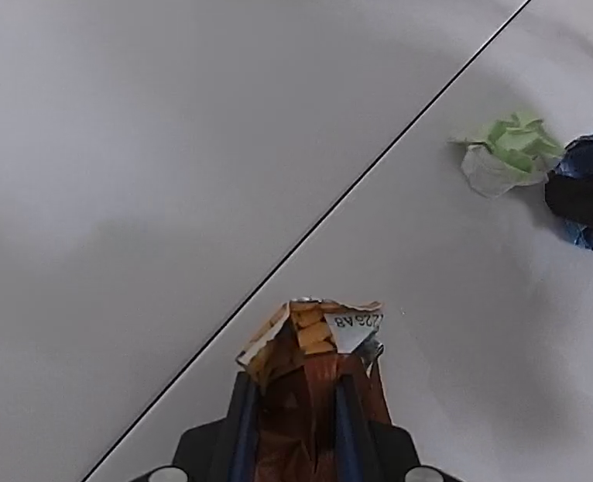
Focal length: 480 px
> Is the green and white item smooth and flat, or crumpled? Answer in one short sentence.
It is crumpled.
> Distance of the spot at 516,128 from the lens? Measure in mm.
172
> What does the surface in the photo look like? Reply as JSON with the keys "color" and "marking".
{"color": "light grey", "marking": "a thin dark diagonal line"}
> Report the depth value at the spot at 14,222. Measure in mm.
144
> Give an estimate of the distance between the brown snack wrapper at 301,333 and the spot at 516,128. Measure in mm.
125
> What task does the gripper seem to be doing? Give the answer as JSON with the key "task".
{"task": "picking up crumpled litter"}
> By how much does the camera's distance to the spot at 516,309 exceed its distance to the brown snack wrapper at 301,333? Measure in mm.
62
